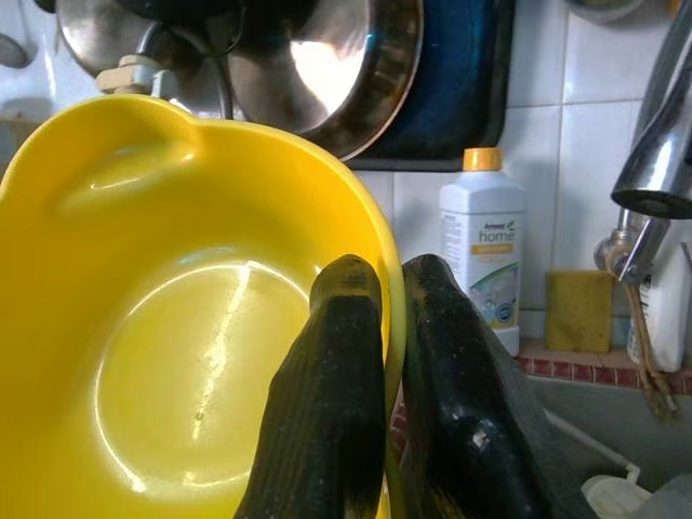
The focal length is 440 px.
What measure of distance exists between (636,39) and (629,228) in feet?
0.632

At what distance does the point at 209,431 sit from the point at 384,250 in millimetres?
91

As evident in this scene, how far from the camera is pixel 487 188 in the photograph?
430mm

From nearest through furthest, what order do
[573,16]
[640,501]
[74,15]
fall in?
1. [640,501]
2. [573,16]
3. [74,15]

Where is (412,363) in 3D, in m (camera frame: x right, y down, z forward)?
(0.011, 0.018, 0.072)

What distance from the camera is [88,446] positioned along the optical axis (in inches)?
5.65

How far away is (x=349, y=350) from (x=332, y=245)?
0.069m

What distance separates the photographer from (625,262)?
41.8 cm

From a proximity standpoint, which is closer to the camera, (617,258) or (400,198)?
(617,258)

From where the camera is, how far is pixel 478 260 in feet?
1.439

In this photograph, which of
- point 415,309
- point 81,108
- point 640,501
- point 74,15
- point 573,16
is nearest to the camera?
point 415,309

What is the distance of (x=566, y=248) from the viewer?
0.497m

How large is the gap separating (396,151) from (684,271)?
0.313 m

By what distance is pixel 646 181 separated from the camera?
0.892 ft

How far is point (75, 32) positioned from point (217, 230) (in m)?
0.538

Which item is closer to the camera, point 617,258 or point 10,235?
point 10,235

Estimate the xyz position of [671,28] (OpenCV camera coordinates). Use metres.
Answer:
(0.266, -0.182, 0.353)

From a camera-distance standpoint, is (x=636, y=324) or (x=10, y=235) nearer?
(x=10, y=235)

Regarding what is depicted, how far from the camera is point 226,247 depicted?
0.510 feet

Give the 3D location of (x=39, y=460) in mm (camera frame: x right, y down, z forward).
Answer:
(-95, 65, 135)

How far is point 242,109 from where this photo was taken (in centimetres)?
54.1

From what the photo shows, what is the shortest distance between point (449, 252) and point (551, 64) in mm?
234

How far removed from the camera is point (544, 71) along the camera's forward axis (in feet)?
1.559
